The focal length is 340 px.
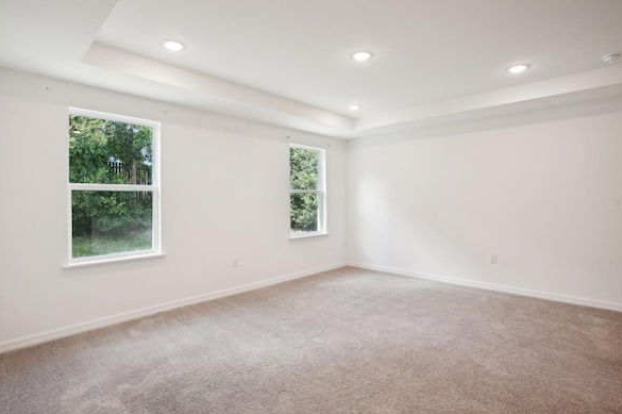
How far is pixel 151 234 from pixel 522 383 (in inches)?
140

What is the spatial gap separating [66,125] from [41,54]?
0.69 meters

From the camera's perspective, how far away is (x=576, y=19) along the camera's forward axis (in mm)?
2365

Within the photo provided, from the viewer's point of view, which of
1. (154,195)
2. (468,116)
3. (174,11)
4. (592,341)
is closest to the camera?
(174,11)

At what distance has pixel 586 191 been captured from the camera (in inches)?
151

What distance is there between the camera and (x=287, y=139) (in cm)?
511

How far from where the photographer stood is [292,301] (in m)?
4.05

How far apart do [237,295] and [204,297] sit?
1.36 ft

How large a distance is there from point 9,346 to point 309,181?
13.3 ft

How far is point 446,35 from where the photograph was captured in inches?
103

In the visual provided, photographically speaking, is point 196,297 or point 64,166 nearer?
point 64,166

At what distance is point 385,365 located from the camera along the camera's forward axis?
2506mm

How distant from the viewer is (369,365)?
2510 mm

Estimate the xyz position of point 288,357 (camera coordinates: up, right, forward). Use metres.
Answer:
(-1.15, -0.17, 2.65)

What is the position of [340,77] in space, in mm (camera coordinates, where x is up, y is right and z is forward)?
(1347, 310, 3529)

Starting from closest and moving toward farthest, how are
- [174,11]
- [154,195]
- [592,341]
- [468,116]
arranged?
[174,11] < [592,341] < [154,195] < [468,116]

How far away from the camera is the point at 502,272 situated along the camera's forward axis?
4.48 m

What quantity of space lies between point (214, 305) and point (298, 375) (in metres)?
1.83

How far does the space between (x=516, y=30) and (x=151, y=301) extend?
4135mm

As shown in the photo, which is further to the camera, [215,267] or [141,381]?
[215,267]

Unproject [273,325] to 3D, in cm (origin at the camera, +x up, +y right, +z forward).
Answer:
(-113, -36, 332)

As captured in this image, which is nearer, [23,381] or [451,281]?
[23,381]

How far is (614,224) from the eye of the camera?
12.2 ft
